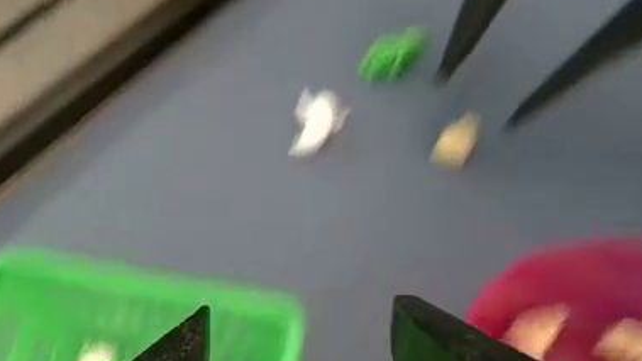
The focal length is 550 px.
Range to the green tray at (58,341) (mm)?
Roughly 207 millimetres.

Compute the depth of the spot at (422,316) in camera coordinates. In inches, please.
That's 3.8 inches.

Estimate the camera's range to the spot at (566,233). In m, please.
I'd estimate 0.259 metres.

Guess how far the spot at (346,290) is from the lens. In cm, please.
Somewhere near 24.0 centimetres.

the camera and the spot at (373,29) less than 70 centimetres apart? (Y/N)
Y

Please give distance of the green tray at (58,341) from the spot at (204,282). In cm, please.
Just about 6.7 centimetres.

